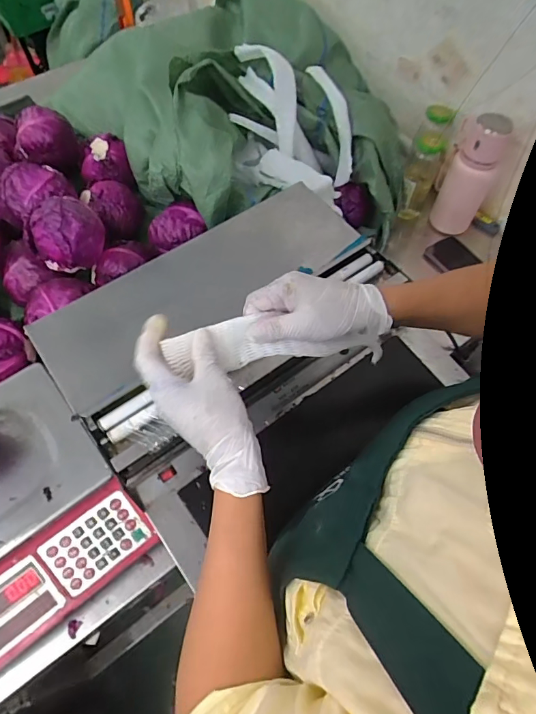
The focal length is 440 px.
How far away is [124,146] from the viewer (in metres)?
0.822

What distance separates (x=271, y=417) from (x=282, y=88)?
1.804 feet

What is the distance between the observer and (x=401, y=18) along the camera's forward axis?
2.501ft

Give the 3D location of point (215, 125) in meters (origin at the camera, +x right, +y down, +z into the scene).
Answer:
(-0.084, -0.369, 0.703)

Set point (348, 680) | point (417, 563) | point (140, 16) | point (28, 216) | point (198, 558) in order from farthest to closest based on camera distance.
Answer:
point (140, 16), point (28, 216), point (198, 558), point (417, 563), point (348, 680)

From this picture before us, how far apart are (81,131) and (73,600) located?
82.0cm

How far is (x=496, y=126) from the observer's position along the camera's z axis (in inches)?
28.16

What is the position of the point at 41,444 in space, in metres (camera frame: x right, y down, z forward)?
(-0.296, 0.114, 0.578)

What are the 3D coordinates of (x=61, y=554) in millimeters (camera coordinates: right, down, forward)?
(-255, 244, 546)

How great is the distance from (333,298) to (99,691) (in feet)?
3.768

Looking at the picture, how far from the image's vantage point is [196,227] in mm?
735

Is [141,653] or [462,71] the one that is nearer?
[462,71]

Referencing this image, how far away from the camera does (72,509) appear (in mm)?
546

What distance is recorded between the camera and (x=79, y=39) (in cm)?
114.3

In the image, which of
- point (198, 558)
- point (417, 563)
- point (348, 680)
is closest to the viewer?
point (348, 680)

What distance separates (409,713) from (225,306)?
0.492 meters

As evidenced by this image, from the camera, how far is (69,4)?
113.8 cm

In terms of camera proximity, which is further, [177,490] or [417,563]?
[177,490]

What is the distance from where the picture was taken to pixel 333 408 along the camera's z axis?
0.765 metres

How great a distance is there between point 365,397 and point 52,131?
71.4 cm

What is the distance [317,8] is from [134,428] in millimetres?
777

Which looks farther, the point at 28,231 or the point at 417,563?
the point at 28,231

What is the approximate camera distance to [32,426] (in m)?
0.590
